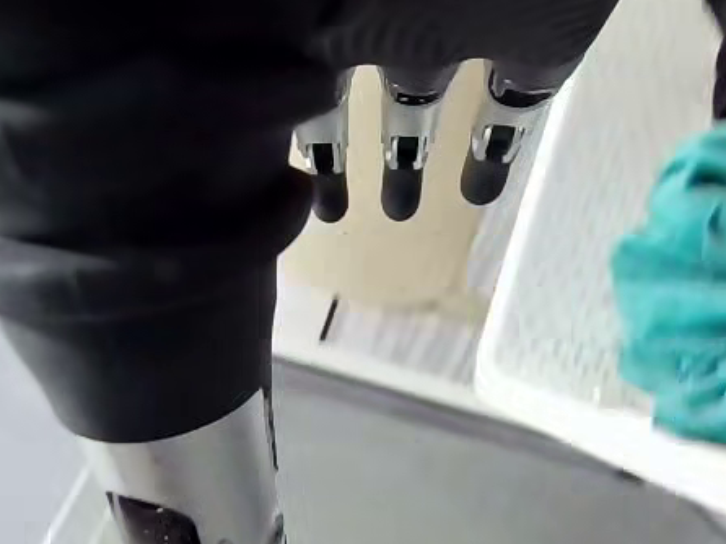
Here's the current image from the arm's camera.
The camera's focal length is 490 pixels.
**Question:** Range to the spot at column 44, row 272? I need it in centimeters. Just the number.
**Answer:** 4.8

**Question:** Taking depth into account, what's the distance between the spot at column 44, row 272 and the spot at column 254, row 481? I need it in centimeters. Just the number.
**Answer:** 4.0

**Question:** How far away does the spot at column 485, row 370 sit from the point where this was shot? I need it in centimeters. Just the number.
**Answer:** 36.1

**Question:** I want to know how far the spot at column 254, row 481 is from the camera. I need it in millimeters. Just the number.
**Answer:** 69

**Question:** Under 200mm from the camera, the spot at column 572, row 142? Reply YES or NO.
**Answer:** NO

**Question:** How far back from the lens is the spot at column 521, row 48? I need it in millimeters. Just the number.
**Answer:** 78

